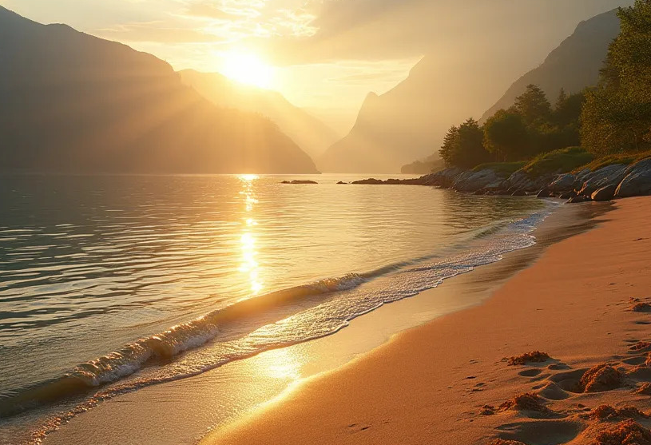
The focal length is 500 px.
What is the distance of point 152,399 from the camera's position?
749 cm

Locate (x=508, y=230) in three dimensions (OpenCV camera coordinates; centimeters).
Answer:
(1000, 44, 2654)

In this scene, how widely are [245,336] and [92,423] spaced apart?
3827mm

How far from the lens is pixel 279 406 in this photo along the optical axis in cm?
670

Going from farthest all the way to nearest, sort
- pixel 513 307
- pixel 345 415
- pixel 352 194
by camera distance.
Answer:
pixel 352 194, pixel 513 307, pixel 345 415

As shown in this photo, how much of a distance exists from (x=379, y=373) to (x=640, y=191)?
4023 cm

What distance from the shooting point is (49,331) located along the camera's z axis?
10.7 meters

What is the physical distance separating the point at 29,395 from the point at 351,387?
181 inches

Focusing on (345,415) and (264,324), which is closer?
(345,415)

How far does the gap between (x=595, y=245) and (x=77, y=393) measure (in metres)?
16.8

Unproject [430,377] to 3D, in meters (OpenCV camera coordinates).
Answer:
(1.43, 2.09, 6.78)

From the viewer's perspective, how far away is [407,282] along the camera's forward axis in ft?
48.9

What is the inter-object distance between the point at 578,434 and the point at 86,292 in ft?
42.6

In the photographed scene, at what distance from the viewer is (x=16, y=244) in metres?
23.4

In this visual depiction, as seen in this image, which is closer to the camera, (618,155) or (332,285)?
(332,285)

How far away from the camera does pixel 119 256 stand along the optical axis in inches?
781

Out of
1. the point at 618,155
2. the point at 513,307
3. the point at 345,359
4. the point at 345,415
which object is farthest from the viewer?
the point at 618,155

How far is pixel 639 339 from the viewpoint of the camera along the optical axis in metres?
6.53

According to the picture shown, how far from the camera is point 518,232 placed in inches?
1010

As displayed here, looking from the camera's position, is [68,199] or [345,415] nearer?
[345,415]

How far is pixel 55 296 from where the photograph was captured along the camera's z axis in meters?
13.6

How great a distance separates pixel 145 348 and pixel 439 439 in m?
6.39

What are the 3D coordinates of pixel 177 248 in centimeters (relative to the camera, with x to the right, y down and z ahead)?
(-622, 106, 2225)
